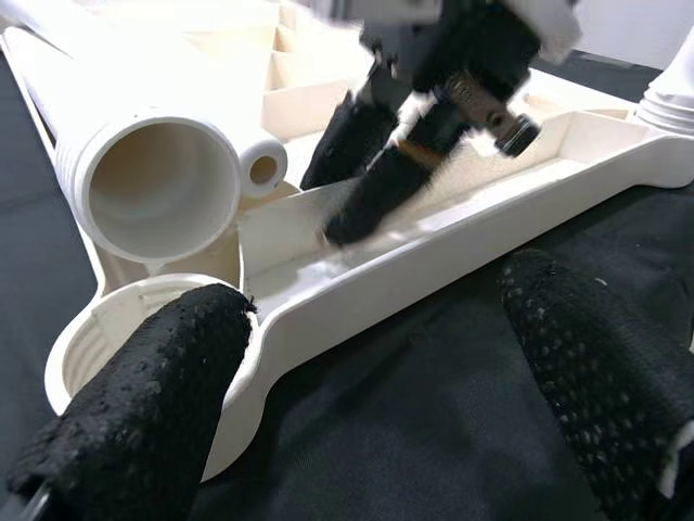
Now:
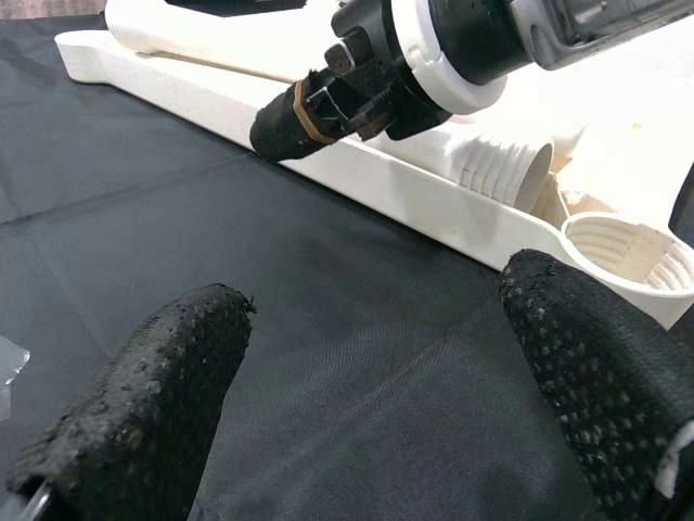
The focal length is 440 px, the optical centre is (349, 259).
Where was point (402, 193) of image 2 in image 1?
hidden
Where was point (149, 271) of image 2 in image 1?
hidden
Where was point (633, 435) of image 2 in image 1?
on the gripper
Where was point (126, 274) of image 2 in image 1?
hidden
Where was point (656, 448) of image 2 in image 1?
on the gripper
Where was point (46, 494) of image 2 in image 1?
on the gripper
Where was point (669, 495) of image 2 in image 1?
on the gripper
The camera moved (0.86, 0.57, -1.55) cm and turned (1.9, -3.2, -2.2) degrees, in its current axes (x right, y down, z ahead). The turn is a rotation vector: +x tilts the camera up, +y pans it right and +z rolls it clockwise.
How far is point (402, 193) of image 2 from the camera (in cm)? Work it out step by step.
Same point in image 1: hidden, so can't triangulate
Depth by eye ≈ 24.8 cm
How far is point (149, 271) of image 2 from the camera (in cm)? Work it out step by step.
Same point in image 1: hidden, so can't triangulate
Depth by eye ≈ 23.6 cm
